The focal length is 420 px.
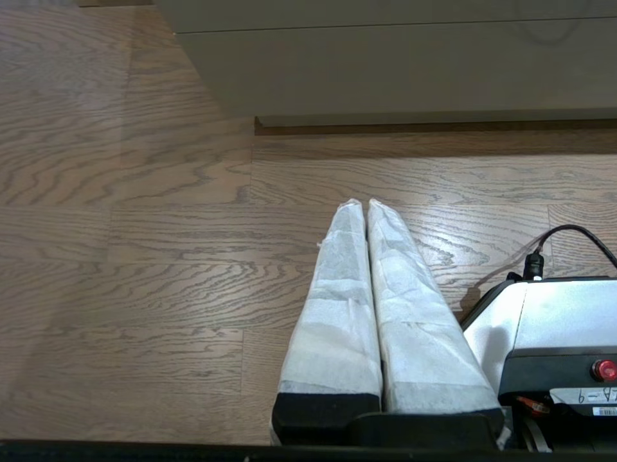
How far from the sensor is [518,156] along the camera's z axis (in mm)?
853

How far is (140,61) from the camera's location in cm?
99.5

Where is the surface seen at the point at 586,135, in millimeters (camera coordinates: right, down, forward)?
(585, -201, 849)

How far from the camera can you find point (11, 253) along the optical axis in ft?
3.04

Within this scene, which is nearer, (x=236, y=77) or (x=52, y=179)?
(x=236, y=77)

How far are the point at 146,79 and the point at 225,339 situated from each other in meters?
0.62

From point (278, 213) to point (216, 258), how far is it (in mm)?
156

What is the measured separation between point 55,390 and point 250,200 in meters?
0.55

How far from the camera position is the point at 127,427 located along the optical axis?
81.9cm

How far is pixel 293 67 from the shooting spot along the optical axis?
665mm

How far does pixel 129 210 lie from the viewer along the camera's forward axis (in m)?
0.91

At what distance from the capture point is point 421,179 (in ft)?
2.83

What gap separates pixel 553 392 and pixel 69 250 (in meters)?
0.94

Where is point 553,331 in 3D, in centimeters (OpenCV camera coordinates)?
(33.4, 13.7, 54.7)

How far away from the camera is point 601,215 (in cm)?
81.0

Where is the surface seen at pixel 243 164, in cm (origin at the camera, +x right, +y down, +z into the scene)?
(-14.0, -14.2, 90.7)

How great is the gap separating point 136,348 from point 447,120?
790 mm

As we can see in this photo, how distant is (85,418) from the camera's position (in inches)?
32.70

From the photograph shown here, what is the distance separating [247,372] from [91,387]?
1.045 ft

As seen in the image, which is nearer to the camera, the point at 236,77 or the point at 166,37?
the point at 236,77
